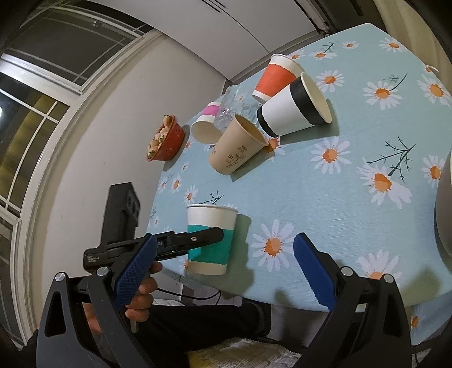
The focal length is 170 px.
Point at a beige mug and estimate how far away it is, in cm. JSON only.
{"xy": [242, 139], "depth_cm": 24.1}
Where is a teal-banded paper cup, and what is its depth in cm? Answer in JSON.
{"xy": [209, 260], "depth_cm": 20.9}
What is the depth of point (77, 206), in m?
0.564
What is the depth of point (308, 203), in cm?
18.6
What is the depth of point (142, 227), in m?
0.775
